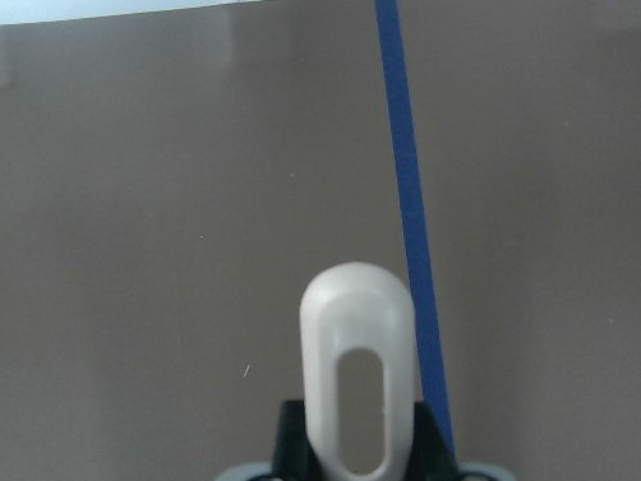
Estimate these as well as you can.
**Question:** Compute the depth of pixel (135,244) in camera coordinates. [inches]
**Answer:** 10.1

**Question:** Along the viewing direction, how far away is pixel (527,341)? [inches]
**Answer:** 9.8

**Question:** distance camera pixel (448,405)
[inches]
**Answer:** 9.7

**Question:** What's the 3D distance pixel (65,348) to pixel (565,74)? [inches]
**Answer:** 9.8

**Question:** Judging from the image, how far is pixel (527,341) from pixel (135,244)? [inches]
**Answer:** 6.8

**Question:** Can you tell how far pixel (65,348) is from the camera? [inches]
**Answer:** 9.9

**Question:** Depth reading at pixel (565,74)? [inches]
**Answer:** 10.4

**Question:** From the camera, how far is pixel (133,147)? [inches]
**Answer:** 10.4

